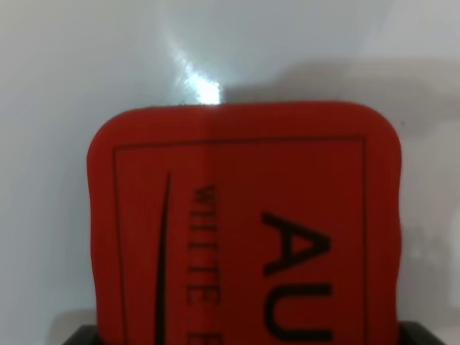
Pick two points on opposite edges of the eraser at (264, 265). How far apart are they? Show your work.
True span: about 5.1 cm
Endpoints: (93, 265), (398, 265)
Apparent span = 398 - 93 = 305 px
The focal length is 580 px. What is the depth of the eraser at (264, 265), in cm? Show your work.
Distance = focal length * true span / apparent span = 580 * 5.1 / 305 = 9.7 cm
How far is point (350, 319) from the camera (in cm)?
9.7
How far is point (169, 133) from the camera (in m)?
0.095
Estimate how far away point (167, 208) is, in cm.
9.6
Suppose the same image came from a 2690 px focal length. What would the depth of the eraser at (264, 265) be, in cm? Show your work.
Distance = focal length * true span / apparent span = 2690 * 5.1 / 305 = 45.0 cm
